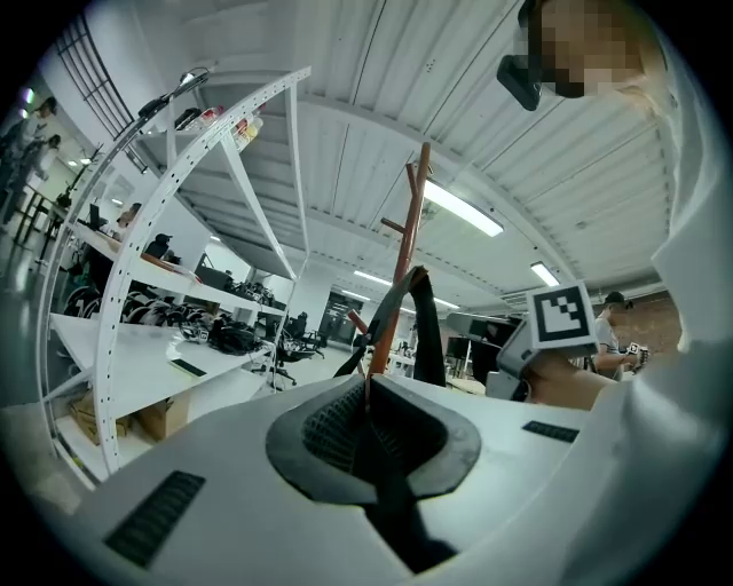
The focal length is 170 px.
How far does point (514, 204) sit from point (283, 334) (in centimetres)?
376.0

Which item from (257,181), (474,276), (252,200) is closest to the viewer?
(252,200)

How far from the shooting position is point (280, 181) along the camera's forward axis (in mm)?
1003

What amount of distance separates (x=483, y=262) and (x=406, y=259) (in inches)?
138.68

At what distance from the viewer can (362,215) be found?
283.4cm

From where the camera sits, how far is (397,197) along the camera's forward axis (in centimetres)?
222.7

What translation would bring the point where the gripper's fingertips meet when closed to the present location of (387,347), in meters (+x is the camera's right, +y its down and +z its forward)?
(0.035, 0.059, 0.230)

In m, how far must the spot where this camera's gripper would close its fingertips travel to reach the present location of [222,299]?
0.800

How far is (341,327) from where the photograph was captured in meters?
5.292

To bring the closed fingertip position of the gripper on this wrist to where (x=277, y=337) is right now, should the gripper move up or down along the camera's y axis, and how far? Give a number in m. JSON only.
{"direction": "down", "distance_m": 0.520}

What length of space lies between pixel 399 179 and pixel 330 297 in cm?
410.9

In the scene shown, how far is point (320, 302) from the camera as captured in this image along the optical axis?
518.8 cm

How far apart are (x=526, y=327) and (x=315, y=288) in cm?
533.1

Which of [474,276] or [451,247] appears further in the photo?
[474,276]

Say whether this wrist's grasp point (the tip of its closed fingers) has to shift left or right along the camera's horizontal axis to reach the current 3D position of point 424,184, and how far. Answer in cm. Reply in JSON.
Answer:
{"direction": "right", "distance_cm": 15.9}

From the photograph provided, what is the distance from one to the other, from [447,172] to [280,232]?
201.0 centimetres

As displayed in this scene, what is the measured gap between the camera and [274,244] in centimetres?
102.4

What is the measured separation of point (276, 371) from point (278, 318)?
2.832 feet

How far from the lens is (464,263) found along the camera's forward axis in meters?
3.314

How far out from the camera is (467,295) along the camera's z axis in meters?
4.477

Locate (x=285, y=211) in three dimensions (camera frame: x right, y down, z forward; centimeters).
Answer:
(-70.6, -71.2, 135.4)

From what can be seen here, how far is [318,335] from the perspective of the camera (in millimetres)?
5135

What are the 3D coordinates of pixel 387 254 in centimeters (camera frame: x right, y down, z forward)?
(47.9, -85.4, 384.2)

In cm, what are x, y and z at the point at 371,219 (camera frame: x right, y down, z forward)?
(8.9, -127.0, 286.0)

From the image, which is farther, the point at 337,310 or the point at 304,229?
the point at 337,310

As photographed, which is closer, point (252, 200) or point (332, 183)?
point (252, 200)

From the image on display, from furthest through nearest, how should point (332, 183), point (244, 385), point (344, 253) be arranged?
1. point (344, 253)
2. point (332, 183)
3. point (244, 385)
